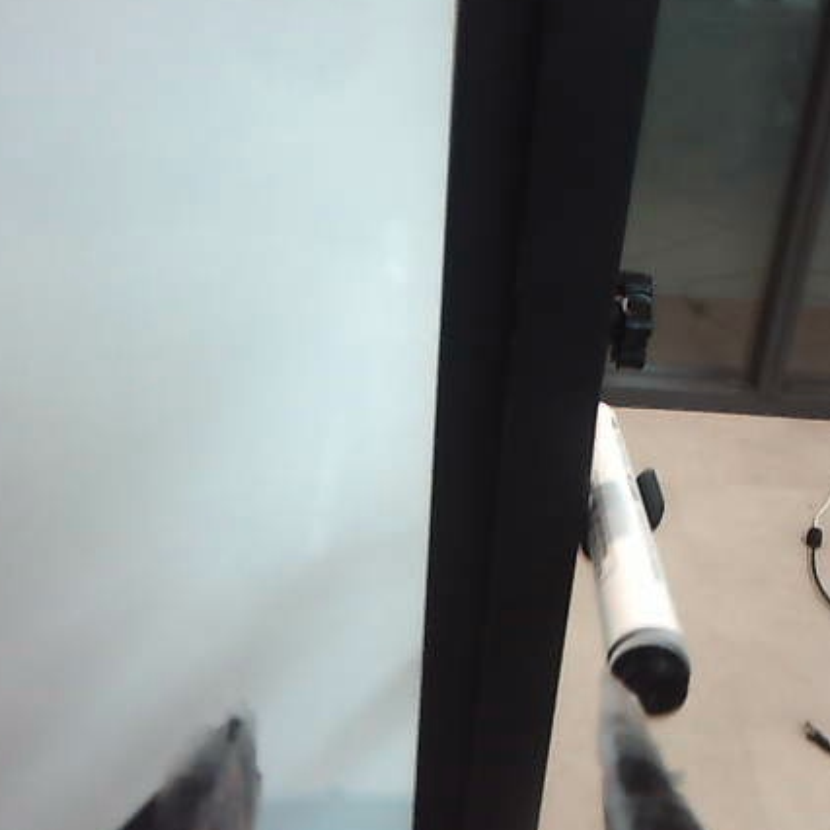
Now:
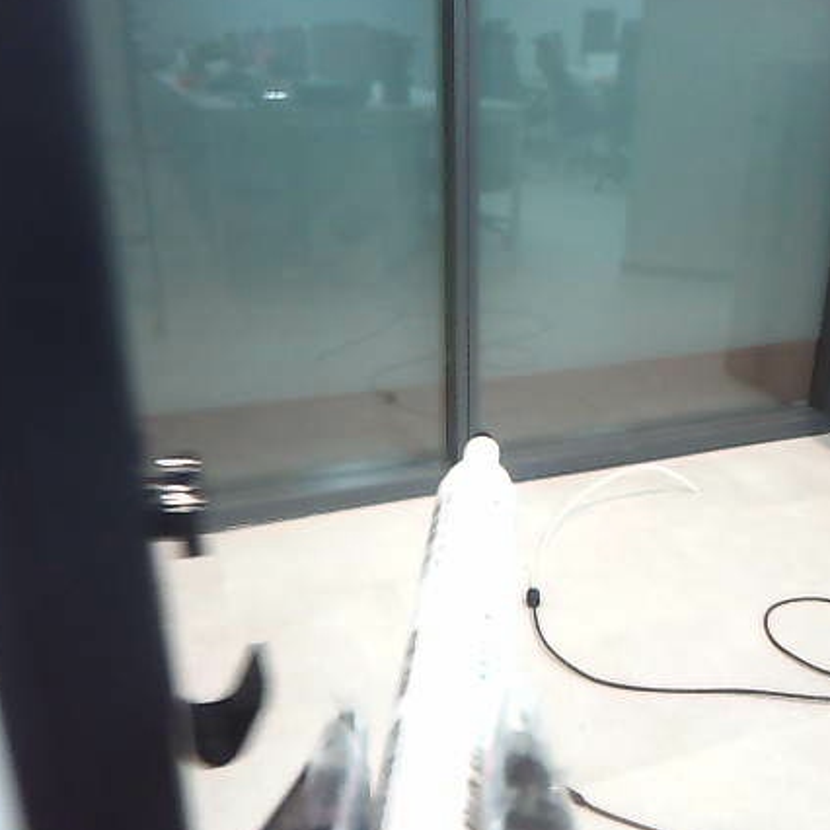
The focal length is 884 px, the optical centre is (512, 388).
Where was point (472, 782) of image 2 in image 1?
moved
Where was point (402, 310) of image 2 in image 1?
[729, 224]
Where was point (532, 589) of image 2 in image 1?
[815, 529]
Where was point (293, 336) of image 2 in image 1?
hidden
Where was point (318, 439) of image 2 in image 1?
hidden
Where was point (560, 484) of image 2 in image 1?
out of view
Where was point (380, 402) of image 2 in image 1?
[689, 314]
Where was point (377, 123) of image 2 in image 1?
[742, 22]
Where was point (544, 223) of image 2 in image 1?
out of view
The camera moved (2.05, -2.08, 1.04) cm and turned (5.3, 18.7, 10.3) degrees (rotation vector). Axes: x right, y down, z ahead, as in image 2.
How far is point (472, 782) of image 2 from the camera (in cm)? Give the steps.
Match in image 1: it moved, so can't triangulate
Estimated depth ≈ 9.5 cm
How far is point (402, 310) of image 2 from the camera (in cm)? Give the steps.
Match in image 1: (729, 224)
Lens distortion: small
With the camera's turn undone = (729, 224) rotated by (-5.3, -18.7, -10.3) degrees = (412, 301)
Disparity in x = 412 − 402 = 10 px
Pixels from centre = 412 − 512 = -100 px
Depth = (focal length × move right − pixels from centre × move ahead) / disparity = (884 × 2.05 − (-100) × 1.04) / 10 = (1812.2 − (-104)) / 10 = 1916.2 / 10 = 191.6 cm
